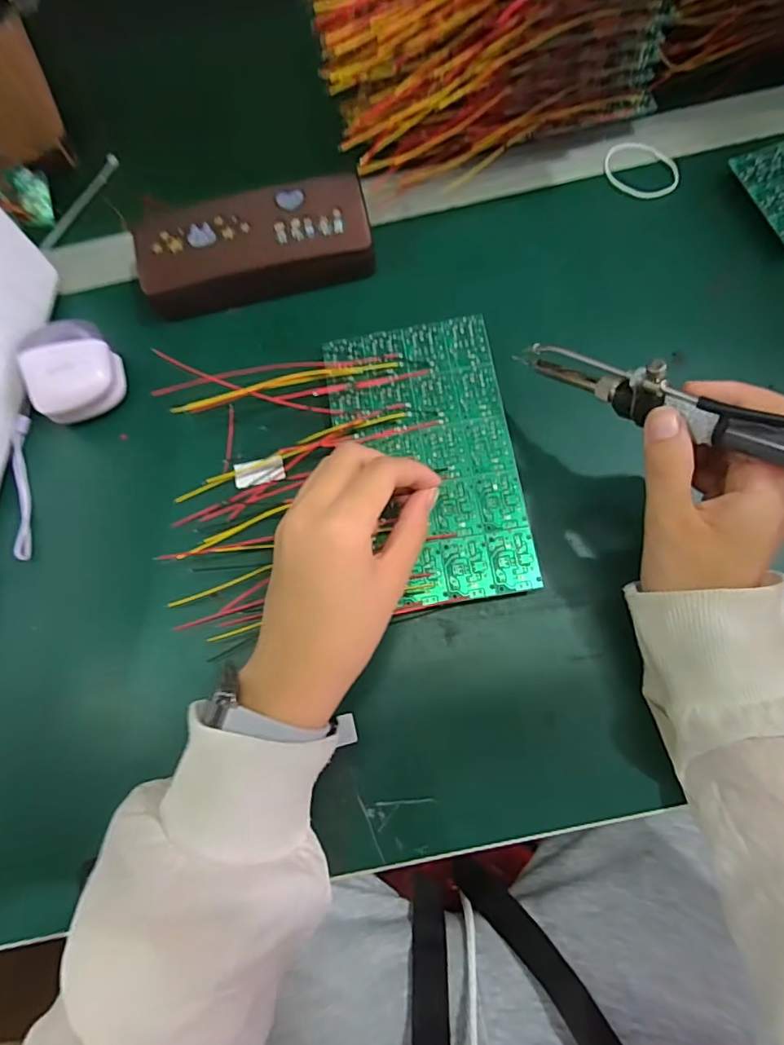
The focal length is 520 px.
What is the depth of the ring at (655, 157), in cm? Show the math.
Opposite edges: (603, 171), (679, 171)
True size ≈ 5.3 cm
Apparent size = 679 − 603 = 76 px
Distance from the camera = focal length × true size / apparent size = 520 × 5.3 / 76 = 36.3 cm
